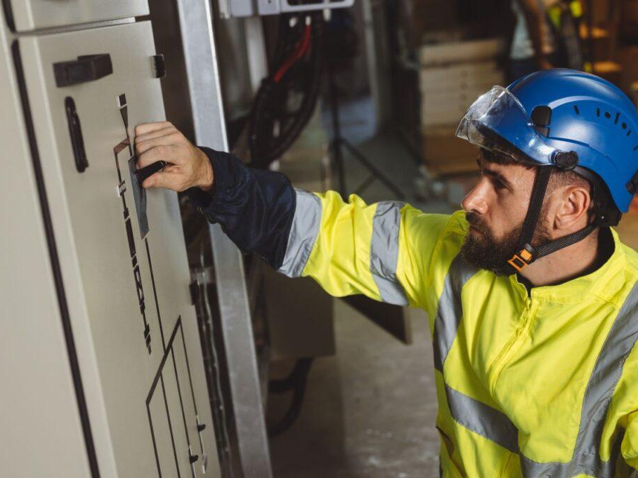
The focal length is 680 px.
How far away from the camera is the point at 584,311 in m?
1.17

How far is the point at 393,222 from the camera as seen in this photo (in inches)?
56.9

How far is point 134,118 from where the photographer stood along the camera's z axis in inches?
40.4

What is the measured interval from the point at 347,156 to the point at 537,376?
6105mm

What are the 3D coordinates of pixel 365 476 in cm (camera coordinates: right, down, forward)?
(17, 89, 255)

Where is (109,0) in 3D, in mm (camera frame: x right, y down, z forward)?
(-287, -328, 935)

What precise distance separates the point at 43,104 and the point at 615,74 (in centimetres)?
607

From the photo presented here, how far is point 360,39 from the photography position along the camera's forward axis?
9762 millimetres

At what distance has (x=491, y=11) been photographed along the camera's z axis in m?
6.54

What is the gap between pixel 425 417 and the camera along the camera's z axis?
285 centimetres

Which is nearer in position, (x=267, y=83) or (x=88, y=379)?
(x=88, y=379)

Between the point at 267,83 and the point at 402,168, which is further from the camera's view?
the point at 402,168

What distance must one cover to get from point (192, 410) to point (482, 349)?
0.55 m

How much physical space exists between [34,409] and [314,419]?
222cm

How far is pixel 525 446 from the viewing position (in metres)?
1.16

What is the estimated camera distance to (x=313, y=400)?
9.97 ft

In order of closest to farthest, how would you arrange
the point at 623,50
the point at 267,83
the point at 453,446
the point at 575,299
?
the point at 575,299 → the point at 453,446 → the point at 267,83 → the point at 623,50

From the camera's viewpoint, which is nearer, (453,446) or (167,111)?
(453,446)

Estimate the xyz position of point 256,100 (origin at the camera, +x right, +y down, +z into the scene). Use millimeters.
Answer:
(-213, -475, 2331)

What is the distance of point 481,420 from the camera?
130 centimetres

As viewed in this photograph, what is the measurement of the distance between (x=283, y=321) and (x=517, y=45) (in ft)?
12.7

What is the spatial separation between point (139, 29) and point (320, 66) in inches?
59.9

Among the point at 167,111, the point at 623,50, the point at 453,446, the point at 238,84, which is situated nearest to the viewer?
the point at 453,446
